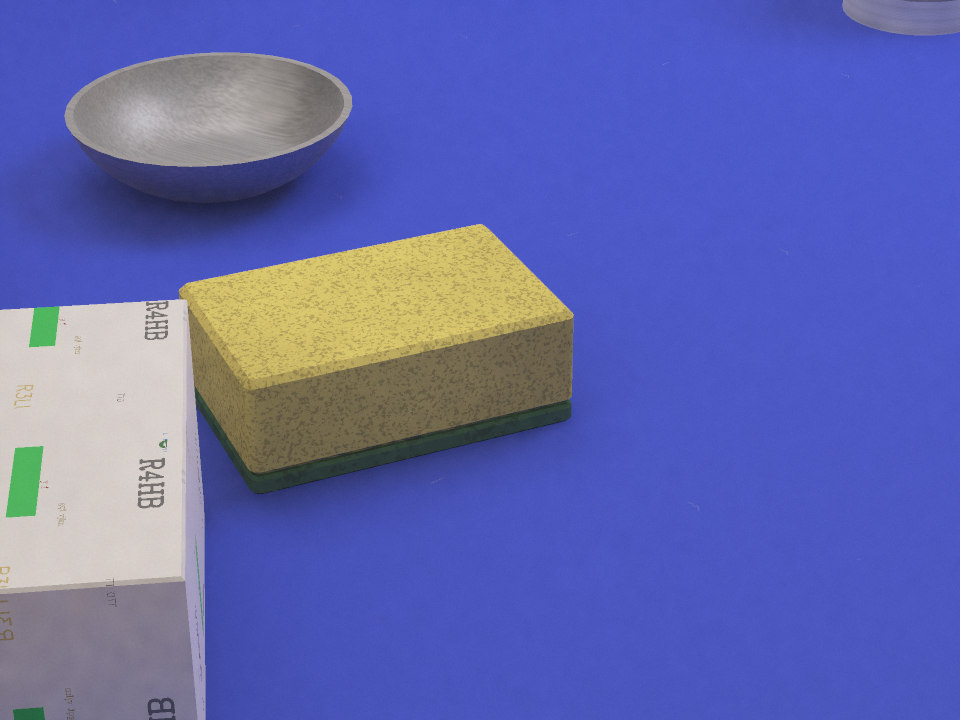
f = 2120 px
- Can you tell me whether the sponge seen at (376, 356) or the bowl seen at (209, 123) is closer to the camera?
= sponge
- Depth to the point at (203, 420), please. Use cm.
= 63.6
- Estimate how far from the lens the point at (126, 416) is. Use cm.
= 50.9
